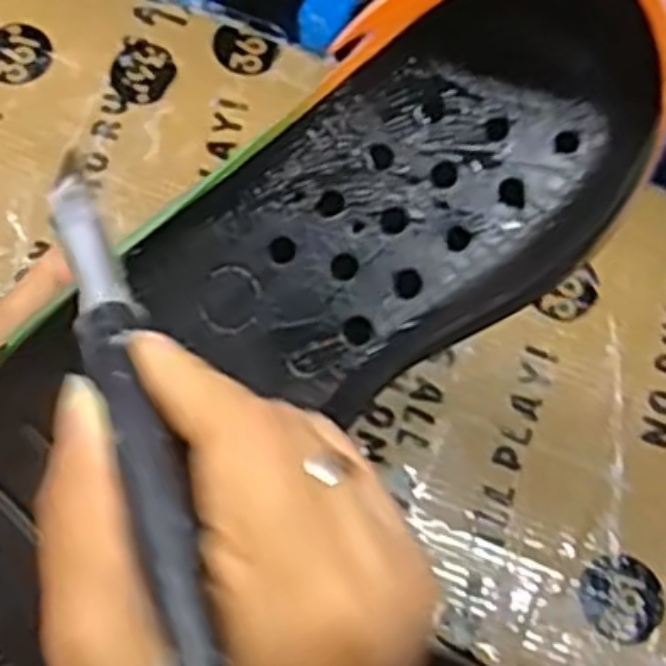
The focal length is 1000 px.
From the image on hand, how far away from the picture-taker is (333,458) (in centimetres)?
20.1

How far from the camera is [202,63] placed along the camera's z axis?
47.2cm

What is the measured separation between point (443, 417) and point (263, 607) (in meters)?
0.261

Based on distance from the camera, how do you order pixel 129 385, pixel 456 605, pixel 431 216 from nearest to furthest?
pixel 129 385 < pixel 431 216 < pixel 456 605

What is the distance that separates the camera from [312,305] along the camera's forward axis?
0.954 feet

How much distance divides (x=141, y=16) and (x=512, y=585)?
0.308 m

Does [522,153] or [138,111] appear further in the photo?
[138,111]

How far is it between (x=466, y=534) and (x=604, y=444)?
0.071 metres

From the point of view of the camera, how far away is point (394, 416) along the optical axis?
0.419m

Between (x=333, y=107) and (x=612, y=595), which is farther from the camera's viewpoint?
(x=612, y=595)

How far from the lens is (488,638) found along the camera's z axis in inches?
15.46

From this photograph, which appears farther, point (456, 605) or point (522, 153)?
point (456, 605)

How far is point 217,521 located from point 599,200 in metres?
0.140

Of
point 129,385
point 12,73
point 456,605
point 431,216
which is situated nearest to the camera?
point 129,385

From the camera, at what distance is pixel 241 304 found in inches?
11.55

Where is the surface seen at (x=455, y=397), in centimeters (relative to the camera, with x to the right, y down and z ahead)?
(4.9, 2.7, 42.7)

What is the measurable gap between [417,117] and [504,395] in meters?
0.169

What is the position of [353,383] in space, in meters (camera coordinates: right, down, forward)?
(0.005, 0.014, 0.281)

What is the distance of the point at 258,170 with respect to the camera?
0.963 feet

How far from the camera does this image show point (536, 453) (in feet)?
1.389

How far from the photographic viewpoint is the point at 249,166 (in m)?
0.293

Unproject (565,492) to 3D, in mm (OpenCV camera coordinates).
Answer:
(91, 64, 418)
